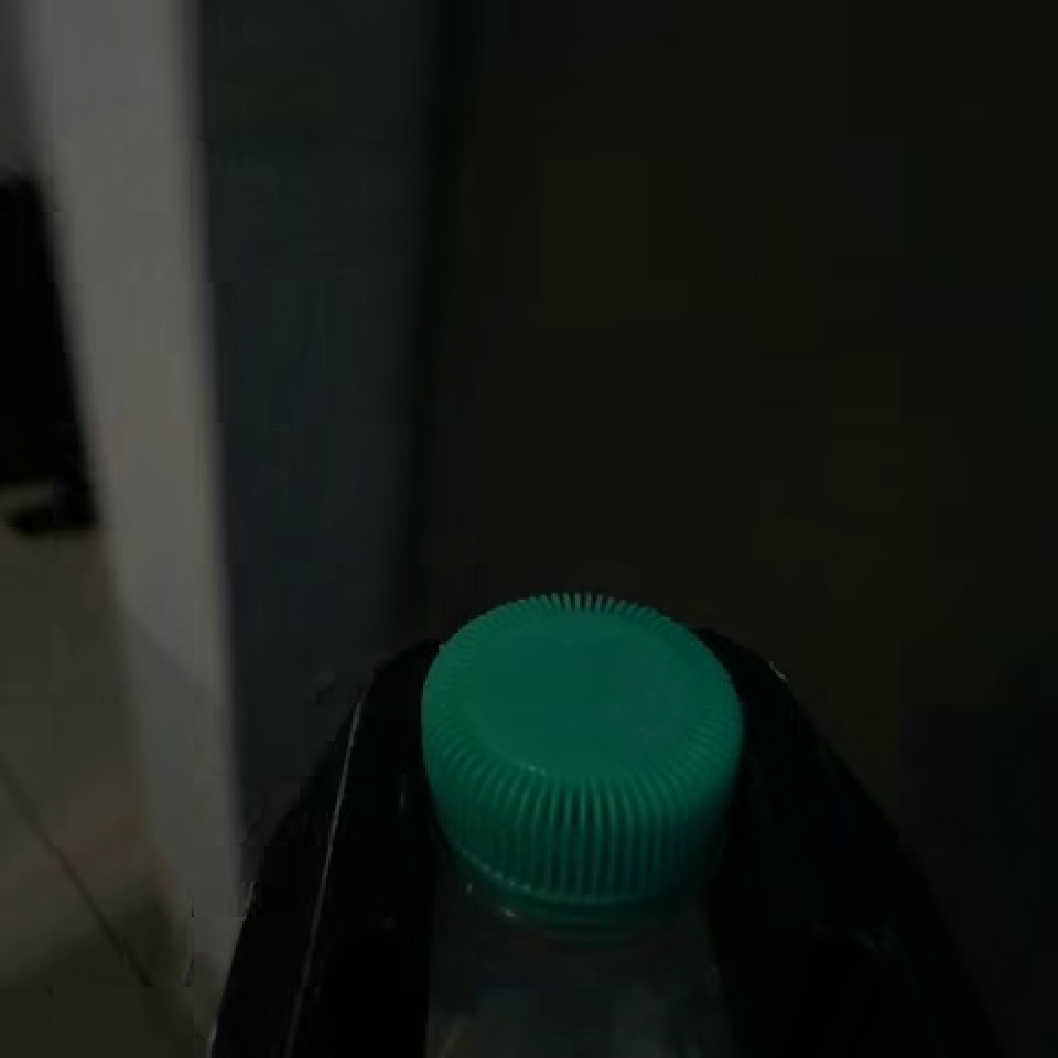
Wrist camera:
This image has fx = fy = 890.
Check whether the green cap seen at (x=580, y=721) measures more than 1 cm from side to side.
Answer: Yes.
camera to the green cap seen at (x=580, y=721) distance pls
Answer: 73 mm.
